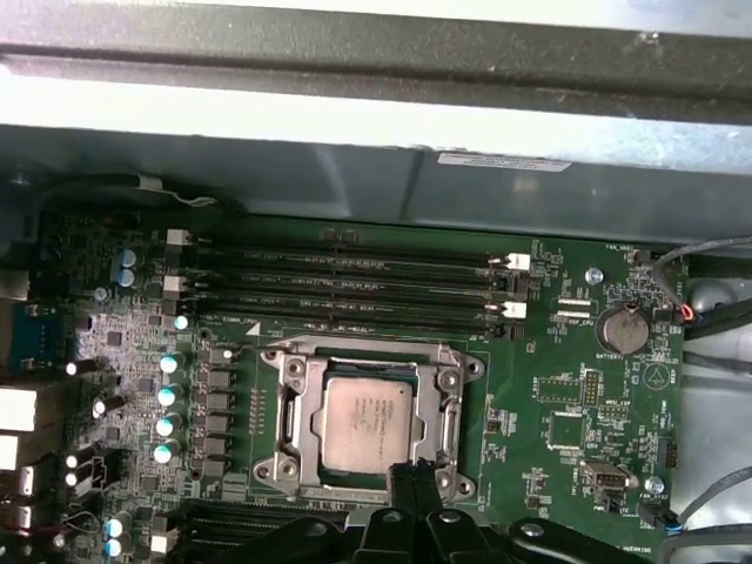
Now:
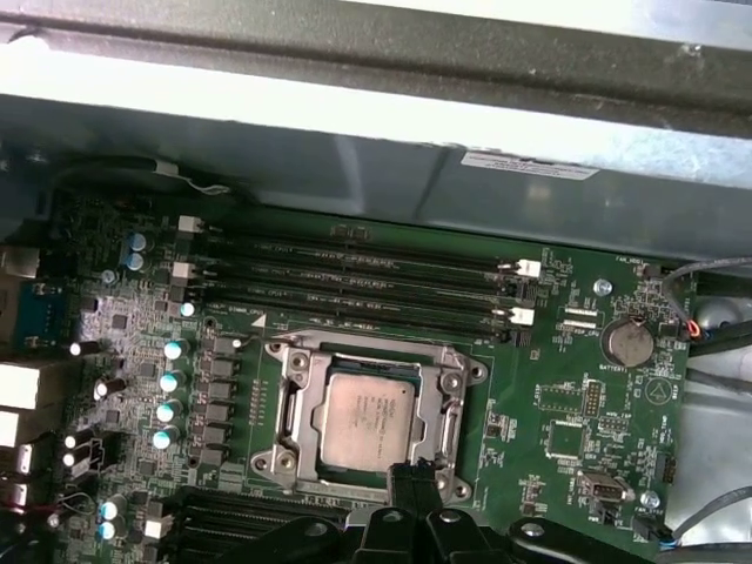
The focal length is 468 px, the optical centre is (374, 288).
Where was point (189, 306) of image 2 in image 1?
[183, 318]
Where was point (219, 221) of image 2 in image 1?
[207, 232]
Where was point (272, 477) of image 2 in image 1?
[275, 485]
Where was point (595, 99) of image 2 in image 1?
[557, 92]
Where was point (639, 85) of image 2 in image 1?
[599, 75]
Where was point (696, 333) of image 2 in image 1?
[689, 316]
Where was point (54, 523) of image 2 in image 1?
[60, 543]
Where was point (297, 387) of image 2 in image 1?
[295, 393]
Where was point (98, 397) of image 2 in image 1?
[97, 415]
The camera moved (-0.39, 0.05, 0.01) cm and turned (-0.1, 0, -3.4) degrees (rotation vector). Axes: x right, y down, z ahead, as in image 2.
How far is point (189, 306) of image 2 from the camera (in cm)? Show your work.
In image 1: (183, 318)
Lens distortion: small
Corrected for the turn = (183, 318) rotated by (0.1, 0, 3.4) degrees = (182, 306)
Shift in x = 182 − 189 = -7 px, too small to triangulate
Depth by eye ≈ 20.9 cm
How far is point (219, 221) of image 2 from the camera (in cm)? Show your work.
In image 1: (207, 232)
Lens distortion: small
Corrected for the turn = (207, 232) rotated by (0.1, 0, 3.4) degrees = (211, 221)
Shift in x = 211 − 219 = -8 px, too small to triangulate
Depth by eye ≈ 21.6 cm
